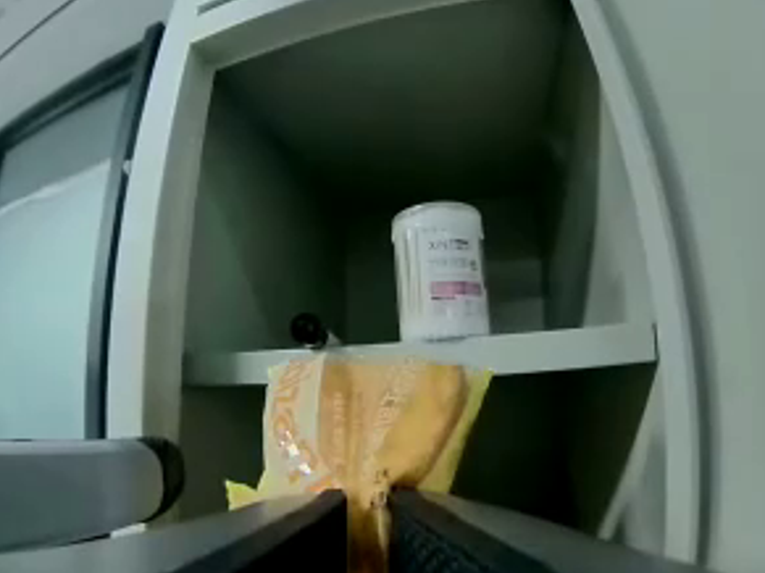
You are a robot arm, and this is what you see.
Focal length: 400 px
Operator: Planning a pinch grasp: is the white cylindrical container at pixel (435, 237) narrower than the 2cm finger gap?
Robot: no
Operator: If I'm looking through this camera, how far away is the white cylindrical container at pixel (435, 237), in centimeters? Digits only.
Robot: 21.6
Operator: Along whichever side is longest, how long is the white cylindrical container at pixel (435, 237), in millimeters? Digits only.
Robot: 75
